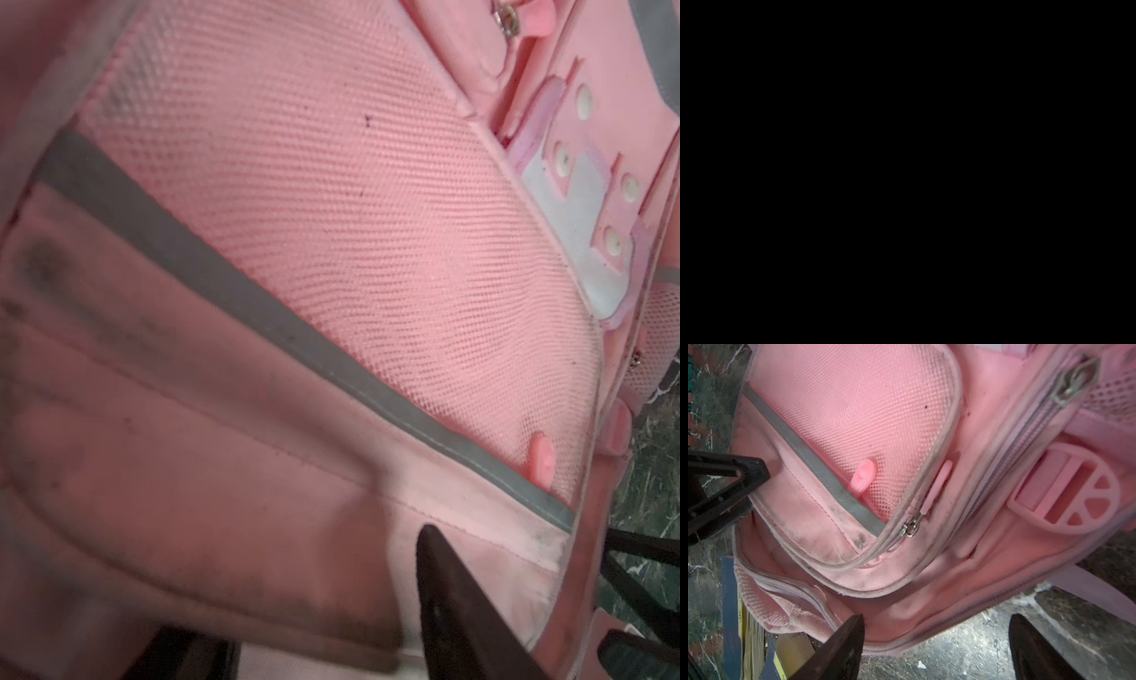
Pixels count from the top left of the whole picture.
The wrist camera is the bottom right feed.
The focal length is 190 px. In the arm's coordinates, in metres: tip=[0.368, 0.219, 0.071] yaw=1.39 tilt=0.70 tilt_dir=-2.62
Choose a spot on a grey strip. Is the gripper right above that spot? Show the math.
Grey strip: pixel (811, 467)
Spot straight below the gripper: (932, 625)
Error right in the image: about -0.089 m
Error up in the image: about 0.082 m
Image right, in the arm's axes = (cos(yaw), sin(yaw)) = (cos(1.39), sin(1.39)) = (0.180, 0.984)
Image up, in the arm's axes = (-sin(yaw), cos(yaw)) = (-0.984, 0.180)
Move = error right * image right + error up * image up = -0.089 * (0.180, 0.984) + 0.082 * (-0.984, 0.180) = (-0.097, -0.073) m
New position = tip + move = (0.368, 0.219) + (-0.097, -0.073) = (0.271, 0.146) m
Length of the move = sqrt((-0.097)^2 + (-0.073)^2) = 0.121 m
Lined up (within 0.02 m)? 0.121 >= 0.02, so no
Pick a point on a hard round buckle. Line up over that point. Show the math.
Hard round buckle: pixel (1068, 491)
Spot straight below the gripper: (932, 625)
Error right in the image: about 0.058 m
Error up in the image: about 0.058 m
Image right, in the arm's axes = (cos(yaw), sin(yaw)) = (cos(1.39), sin(1.39)) = (0.180, 0.984)
Image up, in the arm's axes = (-sin(yaw), cos(yaw)) = (-0.984, 0.180)
Move = error right * image right + error up * image up = 0.058 * (0.180, 0.984) + 0.058 * (-0.984, 0.180) = (-0.047, 0.068) m
New position = tip + move = (0.368, 0.219) + (-0.047, 0.068) = (0.321, 0.287) m
Length of the move = sqrt((-0.047)^2 + 0.068^2) = 0.083 m
Lined up to begin with (within 0.02 m)? 0.083 >= 0.02, so no
